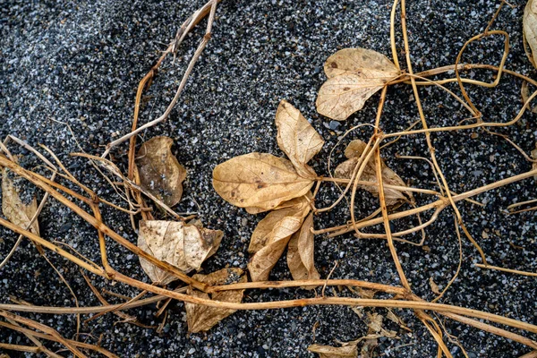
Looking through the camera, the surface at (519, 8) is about 53.5 cm away.
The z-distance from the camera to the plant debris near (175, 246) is 51.1 cm.
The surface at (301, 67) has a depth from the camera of 53.6 cm.
